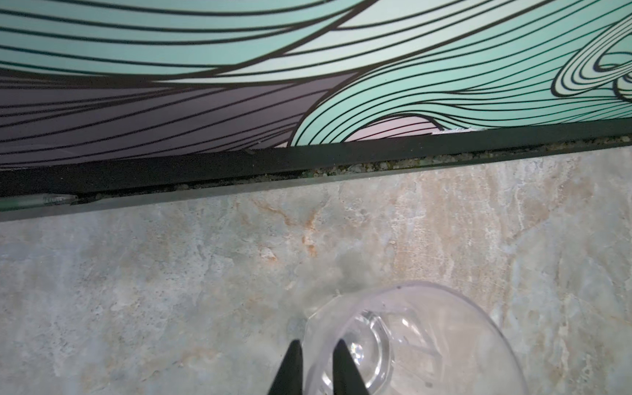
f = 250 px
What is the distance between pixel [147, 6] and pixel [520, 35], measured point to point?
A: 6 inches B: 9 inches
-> B
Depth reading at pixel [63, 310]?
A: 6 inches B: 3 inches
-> A
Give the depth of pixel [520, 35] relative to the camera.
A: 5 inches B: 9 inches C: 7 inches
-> C
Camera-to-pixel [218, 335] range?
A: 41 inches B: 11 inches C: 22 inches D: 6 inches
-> D
